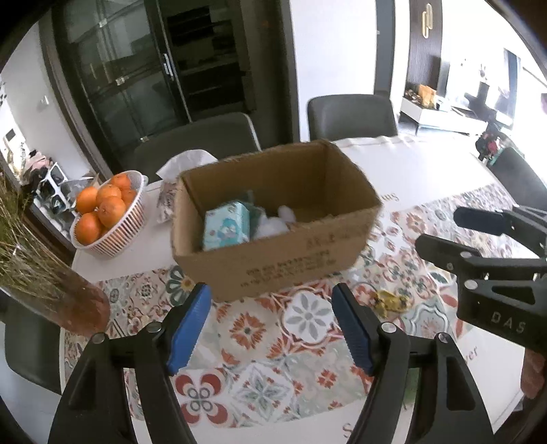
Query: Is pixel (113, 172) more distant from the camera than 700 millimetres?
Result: yep
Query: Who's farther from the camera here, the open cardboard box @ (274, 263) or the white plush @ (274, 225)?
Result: The white plush, it's more distant.
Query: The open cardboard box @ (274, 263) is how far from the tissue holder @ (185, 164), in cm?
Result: That's roughly 29.8 centimetres.
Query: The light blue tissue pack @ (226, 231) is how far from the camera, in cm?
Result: Maybe 24.2 centimetres.
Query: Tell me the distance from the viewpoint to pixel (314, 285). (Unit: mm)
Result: Approximately 317 millimetres.
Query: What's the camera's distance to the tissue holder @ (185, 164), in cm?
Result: Its depth is about 39.6 centimetres.
